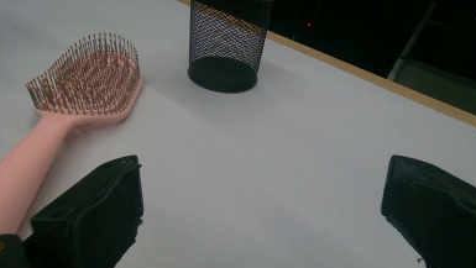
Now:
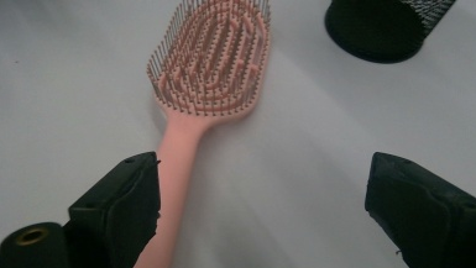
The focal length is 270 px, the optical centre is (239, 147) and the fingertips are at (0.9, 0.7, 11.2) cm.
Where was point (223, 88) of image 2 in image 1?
[99, 102]
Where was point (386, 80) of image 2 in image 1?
[232, 102]
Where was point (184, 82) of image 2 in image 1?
[63, 101]
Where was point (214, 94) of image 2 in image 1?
[88, 104]
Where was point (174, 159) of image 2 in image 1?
[38, 144]
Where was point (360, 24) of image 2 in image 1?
[211, 71]
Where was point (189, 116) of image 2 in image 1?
[62, 115]
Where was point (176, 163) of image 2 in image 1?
[39, 147]
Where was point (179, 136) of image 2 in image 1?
[49, 127]
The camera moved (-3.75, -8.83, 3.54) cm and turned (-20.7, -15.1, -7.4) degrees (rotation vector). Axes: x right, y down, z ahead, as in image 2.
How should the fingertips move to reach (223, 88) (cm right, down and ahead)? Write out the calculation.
Same point in image 1: (99, 102)
Lens distortion: small
Without the rotation = (99, 102) rotated by (20.7, 15.1, 7.4) degrees = (181, -15)
Disparity in y = -15 - 88 = -103 px
Pixels from centre = -15 - 147 = -162 px
Depth = (focal length * move down - pixels from centre * move ahead) / disparity = (270 * (-8.83) - (-162) * 3.54) / (-103) = (-2384.1 - (-573.48)) / (-103) = -1810.62 / (-103) = 17.6 cm
Right of the camera = (x - centre x) * depth / focal length = (223 - 239) * 17.6 / 270 = -1.0 cm
Down from the camera = (y - centre y) * depth / focal length = (88 - 147) * 17.6 / 270 = -3.8 cm
From the fingertips = (right, down, depth) - fingertips = (-1.0, -3.8, 17.6) - (0.9, 0.7, 11.2) = (-1.9, -4.5, 6.4) cm
Would the fingertips close on that exact spot? no
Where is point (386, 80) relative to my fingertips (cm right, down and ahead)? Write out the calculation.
Same point in image 1: (232, 102)
Lens distortion: small
Without the rotation = (232, 102) rotated by (20.7, 15.1, 7.4) degrees = (324, -9)
Disparity in y = -9 - 80 = -89 px
Pixels from centre = -9 - 147 = -156 px
Depth = (focal length * move down - pixels from centre * move ahead) / disparity = (270 * (-8.83) - (-156) * 3.54) / (-89) = (-2384.1 - (-552.24)) / (-89) = -1831.86 / (-89) = 20.6 cm
Right of the camera = (x - centre x) * depth / focal length = (386 - 239) * 20.6 / 270 = 11.2 cm
Down from the camera = (y - centre y) * depth / focal length = (80 - 147) * 20.6 / 270 = -5.1 cm
From the fingertips = (right, down, depth) - fingertips = (11.2, -5.1, 20.6) - (0.9, 0.7, 11.2) = (10.3, -5.8, 9.4) cm
Would the fingertips close on that exact spot? no
